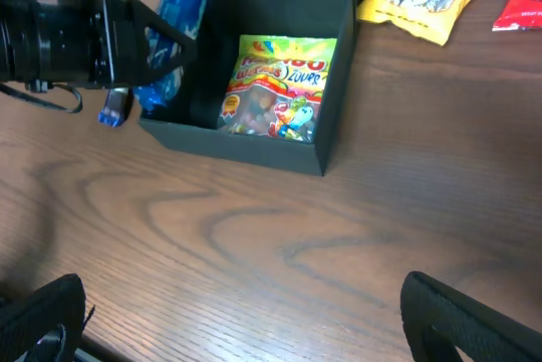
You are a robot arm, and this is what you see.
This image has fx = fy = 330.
the container at <251, 151> horizontal offset from tool tip (centimetres; use signs: + is right) = 1.2
sensor-to-container at <251, 151> distance (centimetres) = 34.3
